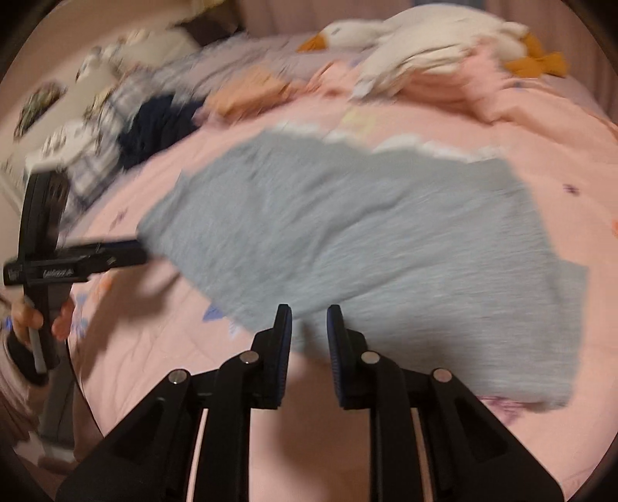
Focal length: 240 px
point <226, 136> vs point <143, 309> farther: Point <226, 136>
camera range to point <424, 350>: 128 millimetres
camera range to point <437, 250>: 172 millimetres
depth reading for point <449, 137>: 267 millimetres
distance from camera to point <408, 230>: 187 millimetres
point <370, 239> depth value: 192 millimetres
